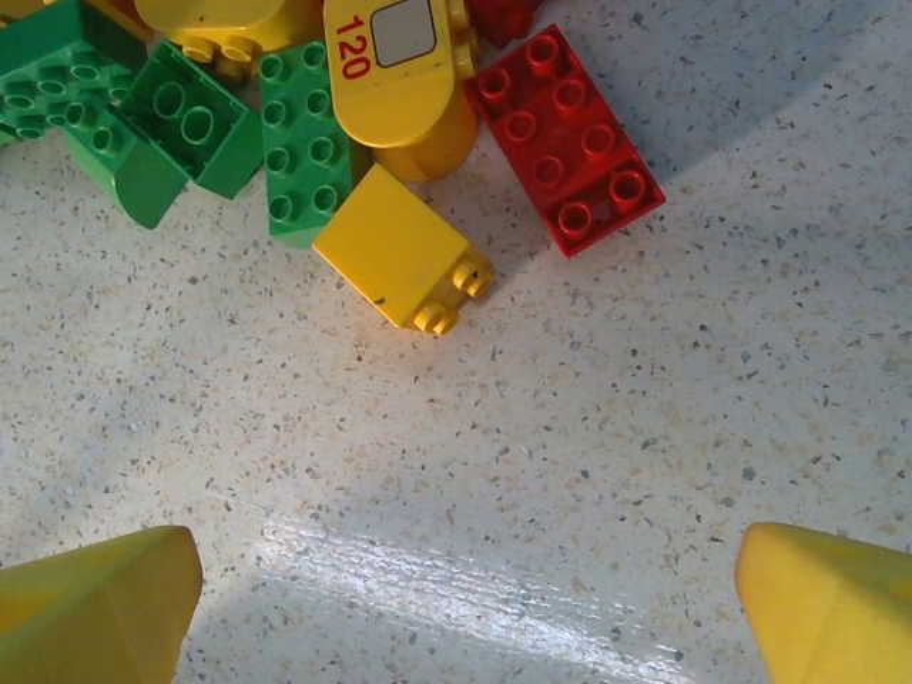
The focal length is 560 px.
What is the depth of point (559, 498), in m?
0.174
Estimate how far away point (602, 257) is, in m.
0.175
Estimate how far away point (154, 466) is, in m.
0.215
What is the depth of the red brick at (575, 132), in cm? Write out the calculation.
Actual size ≈ 3.2 cm
Edge pixels: (514, 171), (611, 111)
Size in pixels = sqrt((611 - 514)^2 + (171 - 111)^2) = 114 px
Distance = focal length * actual size / size in pixels = 560 * 3.2 / 114 = 15.7 cm
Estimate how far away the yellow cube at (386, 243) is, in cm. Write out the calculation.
Actual size ≈ 4.7 cm
Edge pixels: (342, 205), (459, 307)
Size in pixels = sqrt((459 - 342)^2 + (307 - 205)^2) = 155 px
Distance = focal length * actual size / size in pixels = 560 * 4.7 / 155 = 17.0 cm
